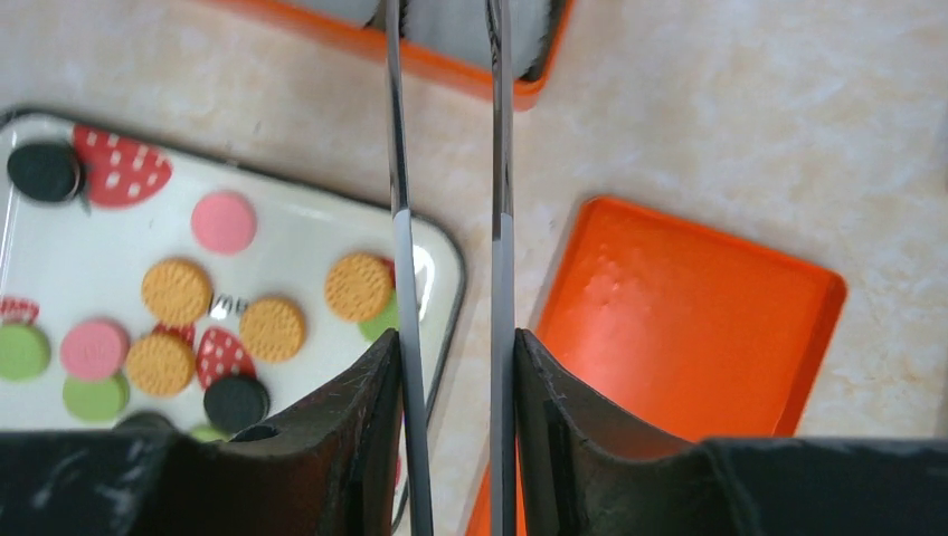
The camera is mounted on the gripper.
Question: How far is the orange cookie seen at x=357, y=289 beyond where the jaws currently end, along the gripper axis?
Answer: approx. 0.129 m

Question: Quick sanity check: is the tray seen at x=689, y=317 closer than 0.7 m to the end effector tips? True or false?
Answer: true

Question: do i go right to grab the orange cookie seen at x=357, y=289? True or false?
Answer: false

